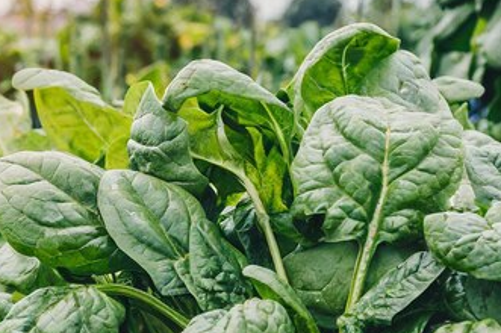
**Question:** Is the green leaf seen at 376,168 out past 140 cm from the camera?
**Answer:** no

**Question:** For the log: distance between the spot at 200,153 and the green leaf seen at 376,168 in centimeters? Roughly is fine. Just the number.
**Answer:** 10

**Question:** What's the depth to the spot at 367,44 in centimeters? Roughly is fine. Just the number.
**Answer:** 82

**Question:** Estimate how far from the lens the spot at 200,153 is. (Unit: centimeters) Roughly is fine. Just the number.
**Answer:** 80

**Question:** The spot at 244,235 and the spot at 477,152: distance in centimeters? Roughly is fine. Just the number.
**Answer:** 14

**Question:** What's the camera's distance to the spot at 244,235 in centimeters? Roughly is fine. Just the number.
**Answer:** 82

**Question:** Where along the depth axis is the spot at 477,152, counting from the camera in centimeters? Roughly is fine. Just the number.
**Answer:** 80

